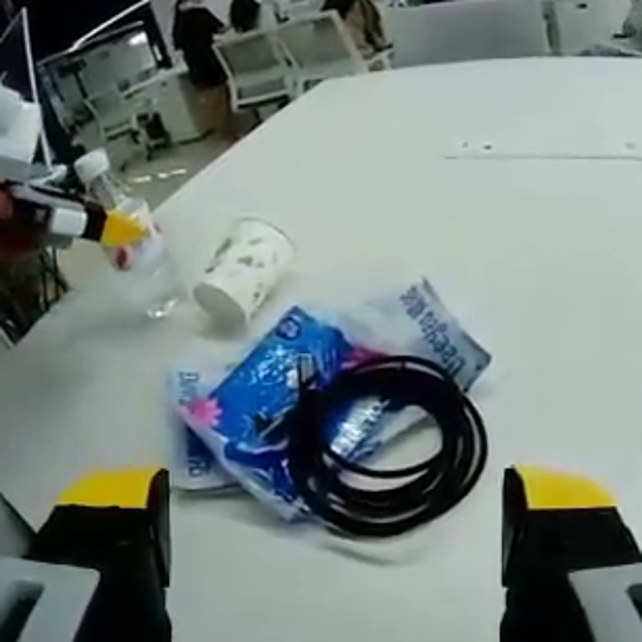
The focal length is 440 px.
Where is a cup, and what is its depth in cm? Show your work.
Position in the image: (254, 256)
Endpoints: (211, 318), (274, 227)
Size in pixels = √((274 − 211)² + (318 − 227)²) = 111 px
Actual size ≈ 9.9 cm
Distance from the camera = focal length × actual size ÷ size in pixels = 440 × 9.9 ÷ 111 = 39.2 cm
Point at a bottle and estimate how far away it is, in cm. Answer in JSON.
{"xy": [147, 262], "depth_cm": 38.9}
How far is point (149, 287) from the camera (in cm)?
40.3
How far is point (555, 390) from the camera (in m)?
0.244
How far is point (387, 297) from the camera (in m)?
0.338
